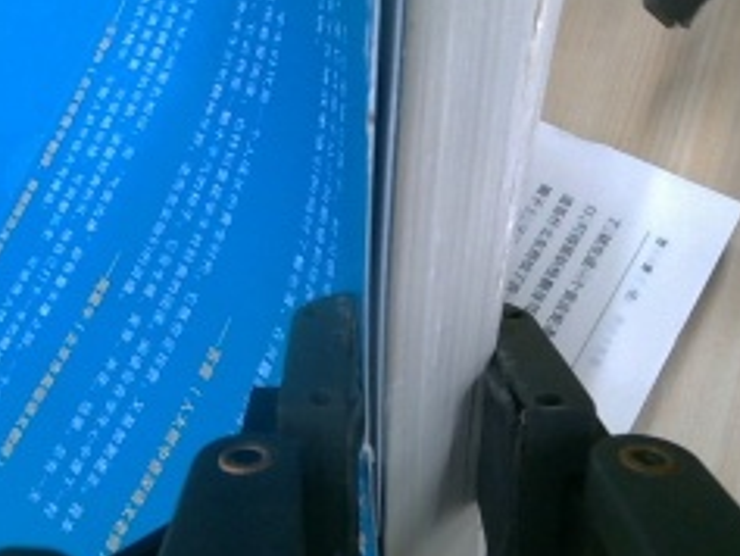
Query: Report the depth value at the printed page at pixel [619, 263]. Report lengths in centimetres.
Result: 19.7
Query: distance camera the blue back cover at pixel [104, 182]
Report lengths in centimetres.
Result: 21.6
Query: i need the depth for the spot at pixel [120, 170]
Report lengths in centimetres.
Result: 21.6
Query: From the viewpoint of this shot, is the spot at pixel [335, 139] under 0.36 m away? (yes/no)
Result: Yes.
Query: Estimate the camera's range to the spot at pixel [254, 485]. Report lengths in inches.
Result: 2.5
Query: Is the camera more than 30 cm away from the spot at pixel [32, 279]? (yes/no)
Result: No.
